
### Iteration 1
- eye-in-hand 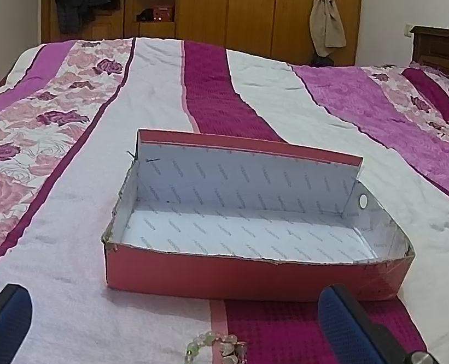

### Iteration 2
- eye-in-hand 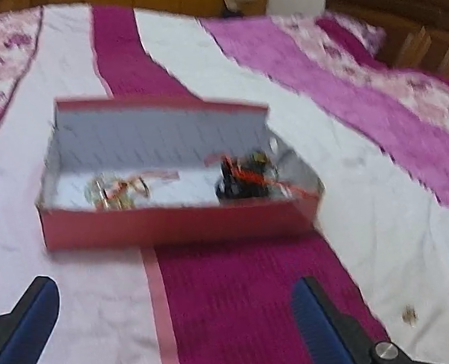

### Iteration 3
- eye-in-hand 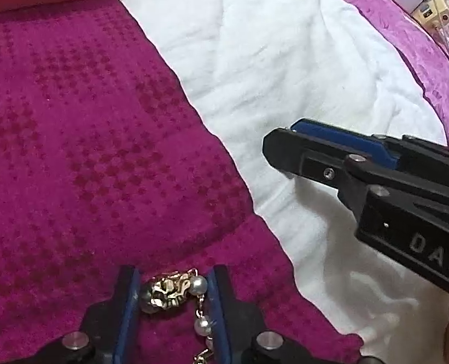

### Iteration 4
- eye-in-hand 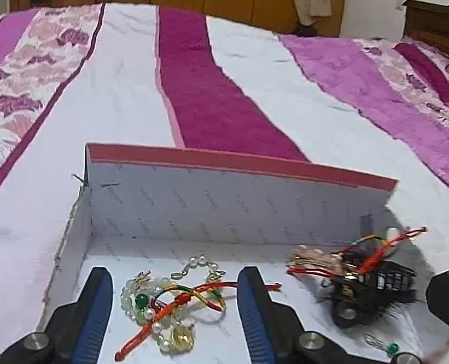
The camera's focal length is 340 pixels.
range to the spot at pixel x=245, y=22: 2424 millimeters
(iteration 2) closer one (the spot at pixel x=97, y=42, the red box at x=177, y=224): The red box at x=177, y=224
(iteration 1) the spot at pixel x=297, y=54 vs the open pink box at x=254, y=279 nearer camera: The open pink box at x=254, y=279
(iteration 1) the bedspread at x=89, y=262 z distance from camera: 269 millimeters
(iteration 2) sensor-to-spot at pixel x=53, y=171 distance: 323 millimeters
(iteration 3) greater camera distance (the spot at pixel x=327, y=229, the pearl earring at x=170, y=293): The spot at pixel x=327, y=229
